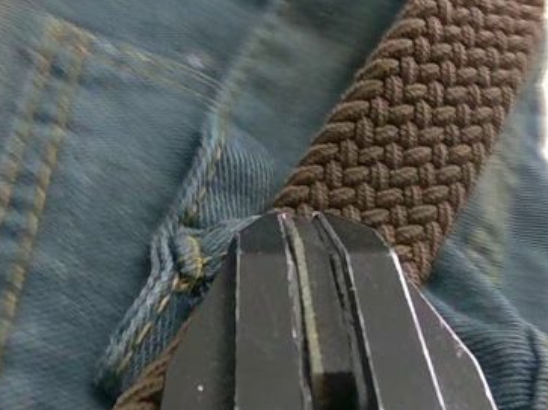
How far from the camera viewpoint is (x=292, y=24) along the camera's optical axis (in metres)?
0.13

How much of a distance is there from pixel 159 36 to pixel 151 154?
35mm

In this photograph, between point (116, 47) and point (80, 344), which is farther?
point (116, 47)

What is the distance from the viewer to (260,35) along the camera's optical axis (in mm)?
129

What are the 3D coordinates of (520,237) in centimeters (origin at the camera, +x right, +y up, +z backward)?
(5.7, -0.8, -13.9)

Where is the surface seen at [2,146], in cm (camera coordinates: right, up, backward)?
(-4.8, 1.0, -10.4)

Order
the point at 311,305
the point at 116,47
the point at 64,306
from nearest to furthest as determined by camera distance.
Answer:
the point at 311,305, the point at 64,306, the point at 116,47

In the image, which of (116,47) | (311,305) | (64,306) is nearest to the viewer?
(311,305)

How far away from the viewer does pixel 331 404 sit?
61mm

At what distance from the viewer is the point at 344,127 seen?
0.326 feet

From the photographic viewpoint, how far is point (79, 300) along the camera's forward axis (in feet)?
0.30

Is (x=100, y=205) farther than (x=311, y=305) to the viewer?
Yes

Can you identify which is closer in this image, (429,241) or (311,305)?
(311,305)

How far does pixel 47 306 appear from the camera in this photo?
90mm

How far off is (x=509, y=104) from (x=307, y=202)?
1.70 inches

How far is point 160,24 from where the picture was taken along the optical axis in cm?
13.6

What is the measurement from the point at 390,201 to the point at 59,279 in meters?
0.05

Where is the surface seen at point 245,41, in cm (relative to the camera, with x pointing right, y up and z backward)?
(-0.7, 3.7, -13.5)

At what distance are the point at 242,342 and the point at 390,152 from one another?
0.161 feet

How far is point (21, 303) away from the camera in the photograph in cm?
8.9

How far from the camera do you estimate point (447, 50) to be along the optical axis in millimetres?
105

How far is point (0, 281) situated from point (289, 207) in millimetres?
46

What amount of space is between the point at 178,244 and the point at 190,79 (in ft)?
0.16
